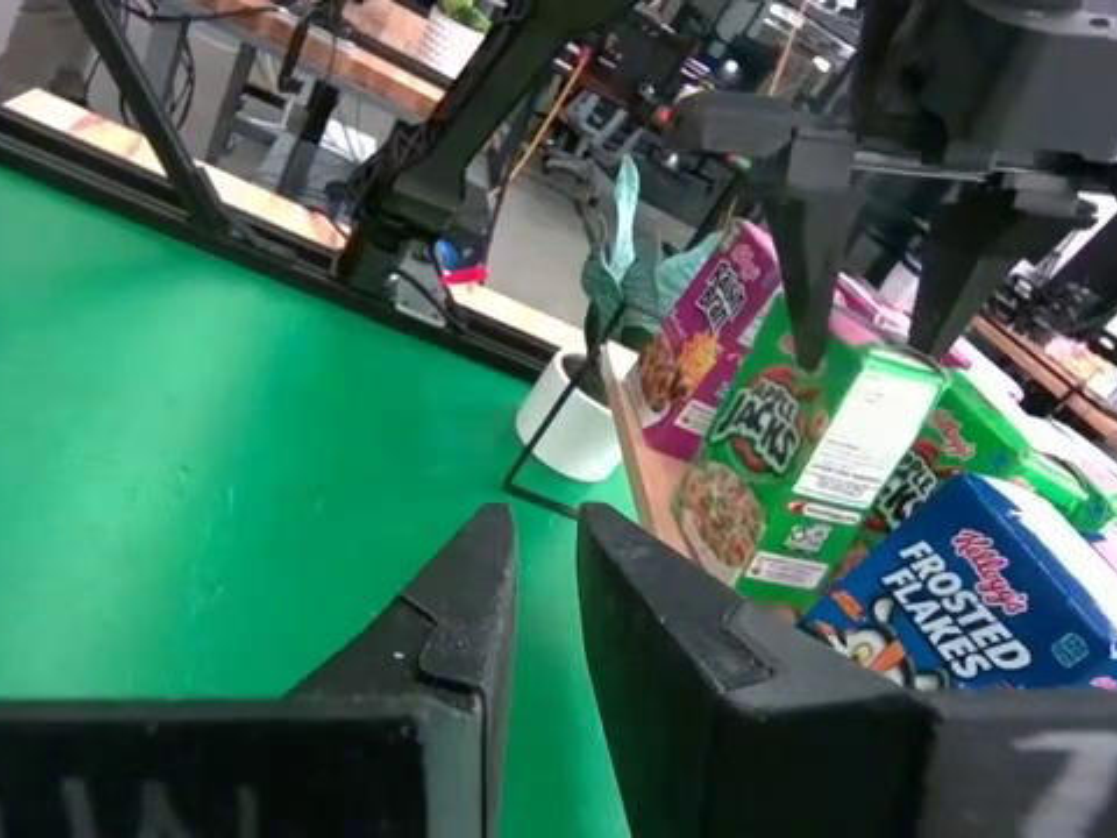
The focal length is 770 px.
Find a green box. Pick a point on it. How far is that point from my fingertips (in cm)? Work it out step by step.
Where the fingertips would meet: pixel (565, 546), depth ≈ 10.9 cm
Green box: pixel (810, 434), depth ≈ 30.3 cm
Forward = object depth − fingertip depth = 30.3 − 10.9 = 19.4 cm
Right of the fingertips ≈ 11.7 cm
Down from the fingertips ≈ -1.1 cm
Straight-line distance = √(forward² + right² + down²) = √(19.4² + 11.7² + (-1.1)²) = 22.7 cm
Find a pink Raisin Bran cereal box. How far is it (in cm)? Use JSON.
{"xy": [692, 357], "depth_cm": 42.5}
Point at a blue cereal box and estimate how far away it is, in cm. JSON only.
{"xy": [983, 606], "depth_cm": 21.3}
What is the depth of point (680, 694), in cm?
6.7
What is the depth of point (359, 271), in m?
0.711
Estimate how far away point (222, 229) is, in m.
0.666
